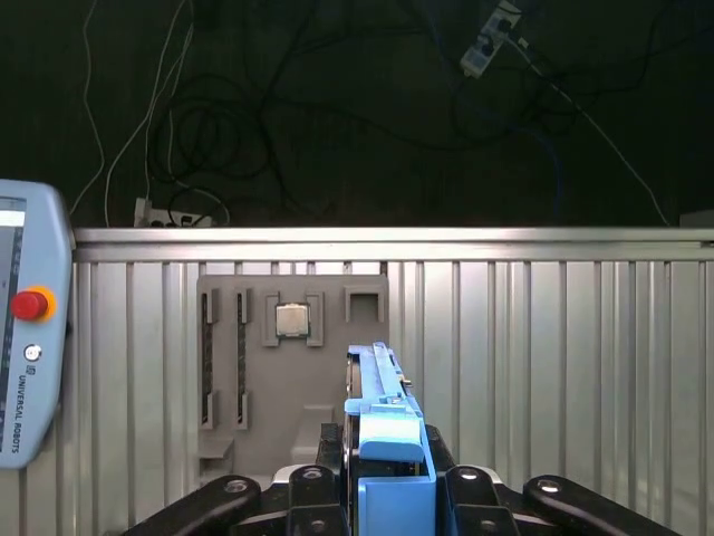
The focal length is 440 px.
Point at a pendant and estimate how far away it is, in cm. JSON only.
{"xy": [32, 336], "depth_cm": 44.7}
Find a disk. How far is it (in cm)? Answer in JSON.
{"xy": [385, 414], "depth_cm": 13.5}
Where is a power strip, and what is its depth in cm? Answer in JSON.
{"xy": [491, 38], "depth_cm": 132.1}
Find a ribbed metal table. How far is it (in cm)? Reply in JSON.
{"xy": [558, 370], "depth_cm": 49.2}
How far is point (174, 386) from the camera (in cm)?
48.6
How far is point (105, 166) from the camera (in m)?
1.33
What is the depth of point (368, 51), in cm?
132.1
